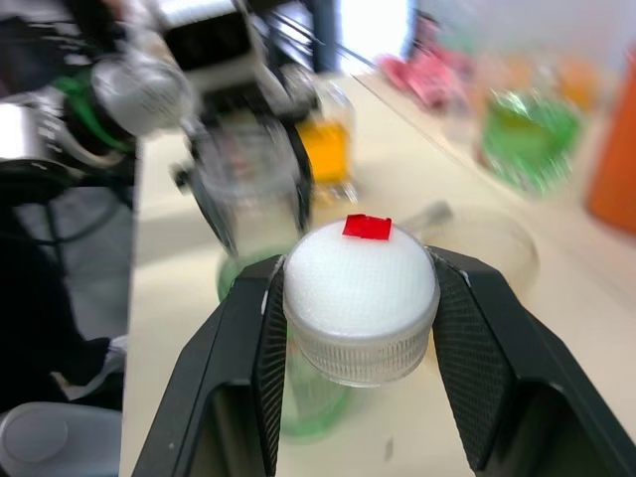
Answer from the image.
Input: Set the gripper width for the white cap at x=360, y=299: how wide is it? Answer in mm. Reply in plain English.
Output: The width of the white cap at x=360, y=299 is 34 millimetres.
